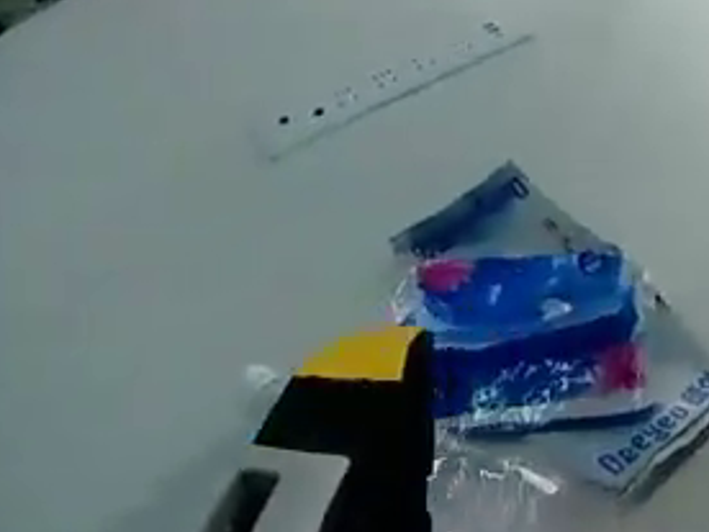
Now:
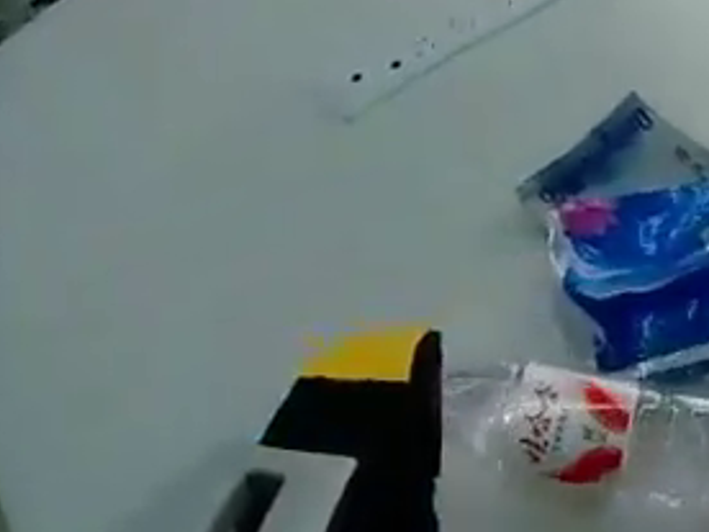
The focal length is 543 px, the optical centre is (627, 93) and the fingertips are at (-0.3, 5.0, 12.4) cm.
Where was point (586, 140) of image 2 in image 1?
[459, 201]
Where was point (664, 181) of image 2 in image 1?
[527, 249]
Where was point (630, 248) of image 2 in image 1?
[476, 307]
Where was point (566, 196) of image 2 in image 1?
[434, 252]
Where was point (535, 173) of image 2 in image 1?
[408, 228]
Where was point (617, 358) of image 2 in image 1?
[445, 406]
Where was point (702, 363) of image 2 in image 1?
[526, 425]
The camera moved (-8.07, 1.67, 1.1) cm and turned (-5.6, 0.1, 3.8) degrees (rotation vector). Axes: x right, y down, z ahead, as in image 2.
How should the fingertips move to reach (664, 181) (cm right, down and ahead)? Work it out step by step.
Same point in image 1: (527, 249)
Lens distortion: small
With the camera's turn undone = (527, 249) rotated by (5.6, -0.1, -3.8) degrees = (537, 199)
Shift in x = 537 - 664 = -127 px
Pixels from centre = 537 - 627 = -90 px
Depth = (focal length × move right - pixels from centre × move ahead) / shift = (543 × (-8.07) - (-90) × 1.1) / (-127) = (-4382.01 - (-99)) / (-127) = -4283.01 / (-127) = 33.7 cm
Right of the camera = (x - centre x) × depth / focal length = (664 - 627) × 33.7 / 543 = 2.3 cm
Down from the camera = (y - centre y) × depth / focal length = (181 - 93) × 33.7 / 543 = 5.5 cm
From the fingertips = (right, down, depth) - fingertips = (2.3, 5.5, 33.7) - (-0.3, 5.0, 12.4) = (2.6, 0.5, 21.3) cm
Between the fingers? no
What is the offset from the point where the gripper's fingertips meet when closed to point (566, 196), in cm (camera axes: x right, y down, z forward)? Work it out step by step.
Same point in image 1: (434, 252)
Lens distortion: too large to triangulate
Depth by eye ≈ 32.2 cm
Right of the camera = (x - centre x) × depth / focal length = (566 - 627) × 32.2 / 543 = -3.6 cm
Down from the camera = (y - centre y) × depth / focal length = (196 - 93) × 32.2 / 543 = 6.1 cm
From the fingertips = (right, down, depth) - fingertips = (-3.6, 6.1, 32.2) - (-0.3, 5.0, 12.4) = (-3.3, 1.1, 19.8) cm
Between the fingers? no
